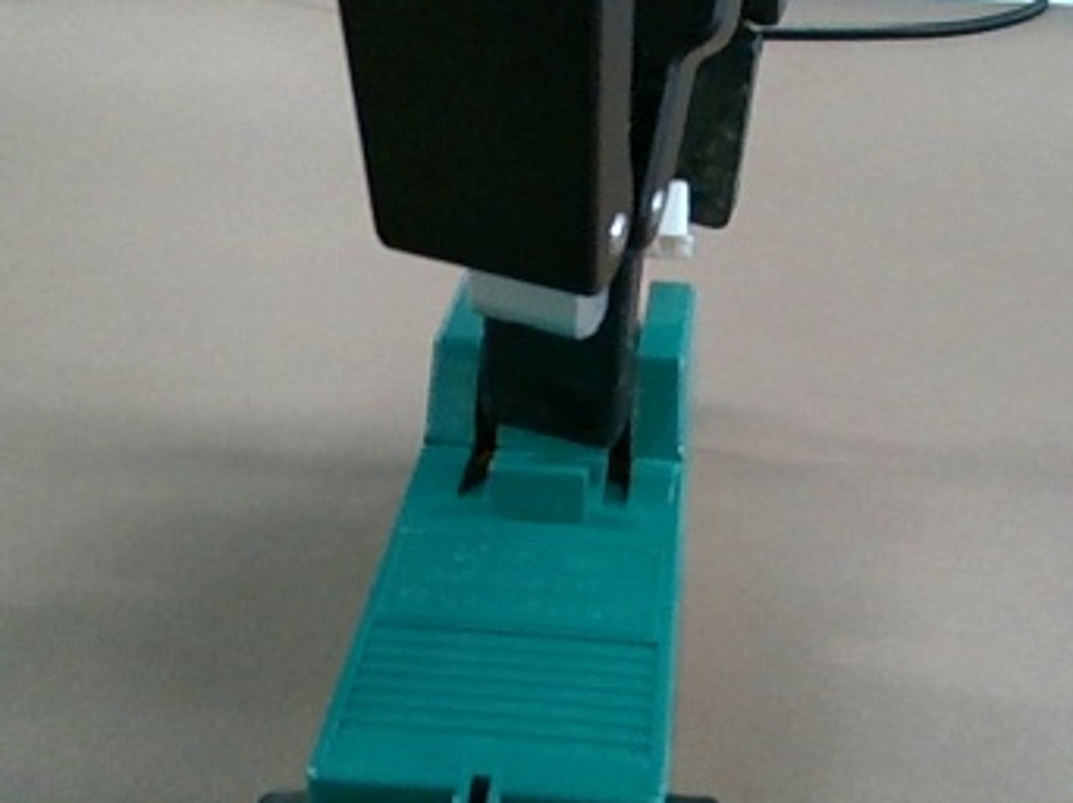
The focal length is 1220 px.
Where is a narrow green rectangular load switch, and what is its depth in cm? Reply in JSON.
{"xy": [491, 763], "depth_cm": 14.6}
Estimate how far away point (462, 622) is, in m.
0.165
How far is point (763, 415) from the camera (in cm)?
26.6
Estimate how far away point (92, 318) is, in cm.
30.2
